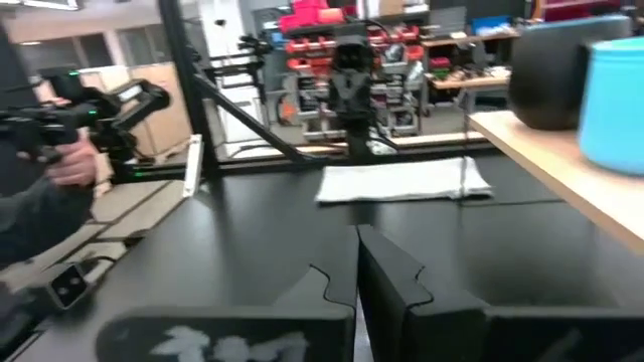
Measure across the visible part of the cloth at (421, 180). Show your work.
True span: about 29.7 cm
Edges: (320, 188), (481, 176)
Apparent span = sqrt((481 - 320)^2 + (188 - 176)^2) = 161 px
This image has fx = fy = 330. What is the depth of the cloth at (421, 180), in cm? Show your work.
Depth = focal length * true span / apparent span = 330 * 29.7 / 161 = 60.9 cm
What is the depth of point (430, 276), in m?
0.069
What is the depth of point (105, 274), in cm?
46.6
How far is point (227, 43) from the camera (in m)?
3.490
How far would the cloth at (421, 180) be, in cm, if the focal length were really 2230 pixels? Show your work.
Depth = focal length * true span / apparent span = 2230 * 29.7 / 161 = 411.4 cm
